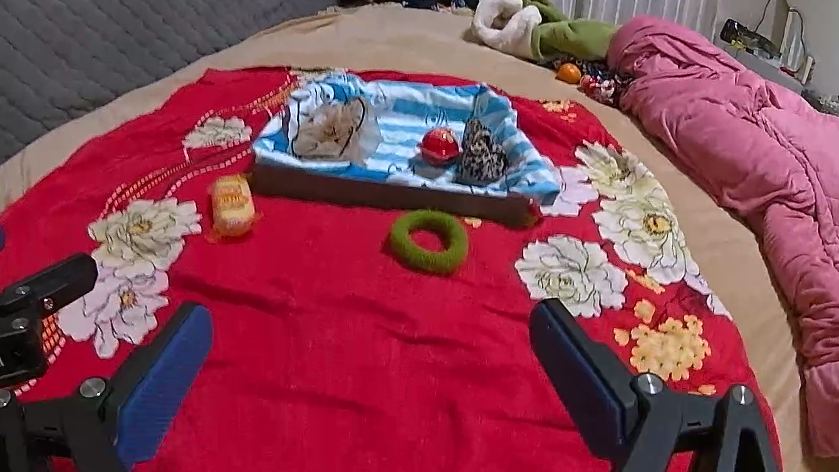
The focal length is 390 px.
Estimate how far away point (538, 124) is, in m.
0.555
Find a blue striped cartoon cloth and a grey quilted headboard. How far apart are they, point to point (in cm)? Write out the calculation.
Blue striped cartoon cloth: at (410, 108), depth: about 57.7 cm
Grey quilted headboard: at (76, 4), depth: about 54.0 cm
Gap across the image: about 71.2 cm
Depth gap = 57.7 - 54.0 = 3.7 cm
Total distance = sqrt(gap across the image^2 + depth gap^2) = sqrt(71.2^2 + 3.7^2) = 71.3 cm
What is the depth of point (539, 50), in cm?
98.1
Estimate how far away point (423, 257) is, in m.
0.315
